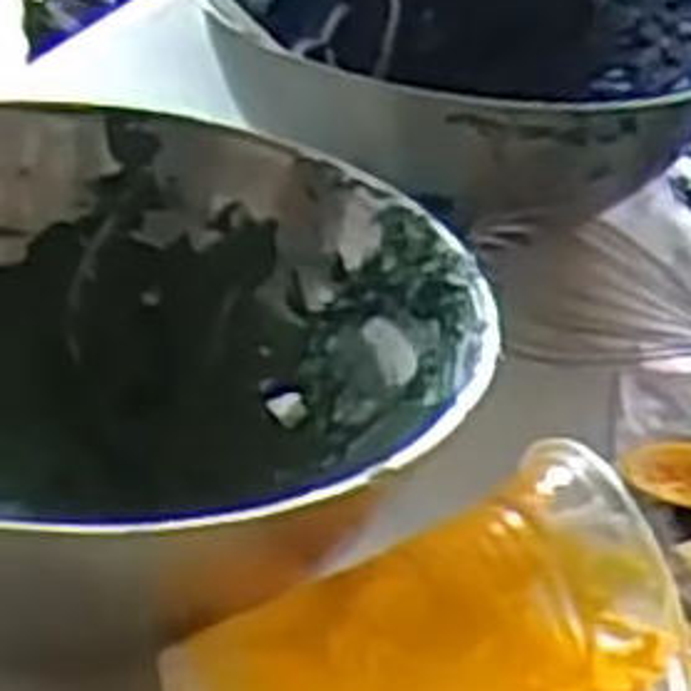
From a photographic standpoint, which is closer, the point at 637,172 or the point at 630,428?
the point at 630,428

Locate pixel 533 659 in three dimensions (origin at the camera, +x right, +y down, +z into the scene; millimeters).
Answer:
(46, 78, 402)

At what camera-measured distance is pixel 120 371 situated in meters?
0.572

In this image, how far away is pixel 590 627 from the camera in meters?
0.402

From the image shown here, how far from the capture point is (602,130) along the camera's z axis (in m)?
0.646

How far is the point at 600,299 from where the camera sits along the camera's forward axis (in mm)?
676

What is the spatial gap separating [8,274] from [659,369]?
0.836 ft

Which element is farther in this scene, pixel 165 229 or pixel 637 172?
pixel 637 172

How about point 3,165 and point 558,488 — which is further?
point 3,165

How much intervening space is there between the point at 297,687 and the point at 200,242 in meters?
0.230

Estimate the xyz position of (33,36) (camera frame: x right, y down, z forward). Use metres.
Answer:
(-0.383, -0.379, 2.011)

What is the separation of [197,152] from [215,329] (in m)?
0.062

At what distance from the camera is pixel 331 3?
32.21 inches

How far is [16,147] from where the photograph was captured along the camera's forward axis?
1.885 feet

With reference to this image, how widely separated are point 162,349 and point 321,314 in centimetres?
6.0

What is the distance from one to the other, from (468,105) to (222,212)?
0.111 meters

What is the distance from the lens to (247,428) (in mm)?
553

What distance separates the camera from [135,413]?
0.565 meters

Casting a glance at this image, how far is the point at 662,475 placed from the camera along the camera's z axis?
0.556 metres

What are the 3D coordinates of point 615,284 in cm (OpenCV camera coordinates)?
(10.7, -2.4, 66.9)

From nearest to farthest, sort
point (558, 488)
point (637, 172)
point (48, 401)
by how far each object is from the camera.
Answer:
1. point (558, 488)
2. point (48, 401)
3. point (637, 172)

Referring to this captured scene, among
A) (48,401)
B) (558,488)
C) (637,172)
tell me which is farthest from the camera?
(637,172)

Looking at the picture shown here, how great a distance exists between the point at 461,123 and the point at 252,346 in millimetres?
131
